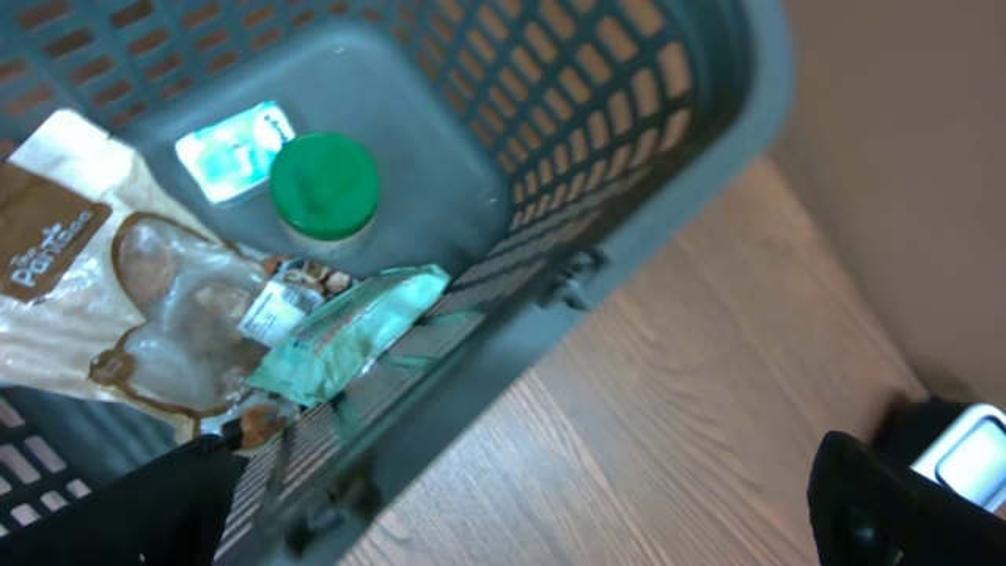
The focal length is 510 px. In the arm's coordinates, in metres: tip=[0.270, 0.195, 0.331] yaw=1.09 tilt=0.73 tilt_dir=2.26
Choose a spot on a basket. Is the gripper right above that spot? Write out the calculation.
Basket: pixel (557, 118)
Going straight down, the gripper lands at: (432, 436)
Offset right in the image ~ 0.101 m
Offset up in the image ~ 0.193 m
Image right, in the arm's axes = (cos(yaw), sin(yaw)) = (cos(1.09), sin(1.09)) = (0.462, 0.887)
Image up, in the arm's axes = (-sin(yaw), cos(yaw)) = (-0.887, 0.462)
Move = offset right * image right + offset up * image up = 0.101 * (0.462, 0.887) + 0.193 * (-0.887, 0.462) = (-0.125, 0.179) m
Target = tip + move = (0.270, 0.195) + (-0.125, 0.179) = (0.145, 0.374) m
Length of the move = sqrt((-0.125)**2 + 0.179**2) = 0.218 m
Lined up (within 0.02 m)? 0.218 >= 0.02, so no
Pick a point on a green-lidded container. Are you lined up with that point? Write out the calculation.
Green-lidded container: pixel (323, 175)
Going straight down, the gripper lands at: (432, 436)
Offset right in the image ~ -0.043 m
Offset up in the image ~ 0.143 m
Image right, in the arm's axes = (cos(yaw), sin(yaw)) = (cos(1.09), sin(1.09)) = (0.462, 0.887)
Image up, in the arm's axes = (-sin(yaw), cos(yaw)) = (-0.887, 0.462)
Move = offset right * image right + offset up * image up = -0.043 * (0.462, 0.887) + 0.143 * (-0.887, 0.462) = (-0.147, 0.028) m
Target = tip + move = (0.270, 0.195) + (-0.147, 0.028) = (0.123, 0.223) m
Length of the move = sqrt((-0.147)**2 + 0.028**2) = 0.150 m
Lined up (within 0.02 m)? 0.150 >= 0.02, so no
